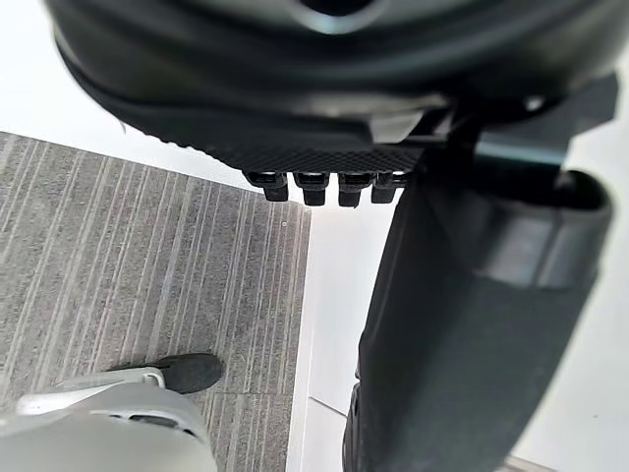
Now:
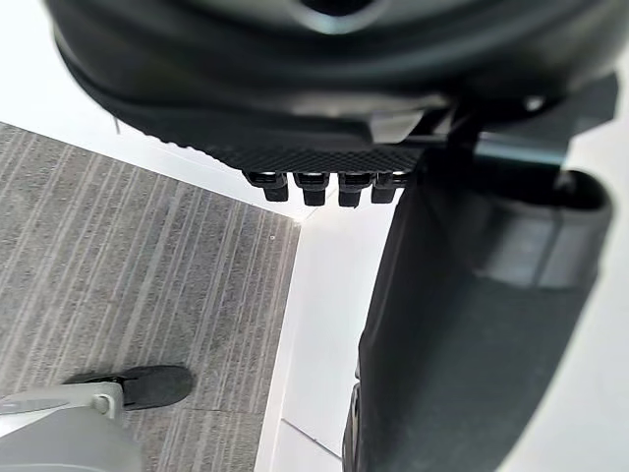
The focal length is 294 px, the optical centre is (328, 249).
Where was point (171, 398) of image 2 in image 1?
[203, 384]
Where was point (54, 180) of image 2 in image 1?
[71, 185]
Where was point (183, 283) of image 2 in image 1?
[202, 275]
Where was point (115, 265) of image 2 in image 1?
[137, 262]
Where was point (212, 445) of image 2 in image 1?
[246, 426]
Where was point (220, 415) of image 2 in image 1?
[251, 397]
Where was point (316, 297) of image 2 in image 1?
[333, 277]
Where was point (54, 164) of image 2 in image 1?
[69, 170]
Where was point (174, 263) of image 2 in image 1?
[192, 255]
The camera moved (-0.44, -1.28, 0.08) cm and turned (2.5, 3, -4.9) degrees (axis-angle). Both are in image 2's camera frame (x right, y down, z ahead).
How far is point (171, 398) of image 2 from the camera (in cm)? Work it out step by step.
Match in image 1: (203, 384)
Lens distortion: small
Corrected for the turn = (203, 384) rotated by (-2.5, -3, 4.9) degrees = (169, 391)
Disparity in y = 391 - 398 = -7 px, too small to triangulate
Estimated depth ≈ 53.7 cm
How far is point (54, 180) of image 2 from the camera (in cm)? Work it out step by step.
Match in image 1: (71, 185)
Lens distortion: small
Corrected for the turn = (71, 185) rotated by (-2.5, -3, 4.9) degrees = (52, 172)
Disparity in y = 172 - 180 = -8 px, too small to triangulate
Estimated depth ≈ 54.8 cm
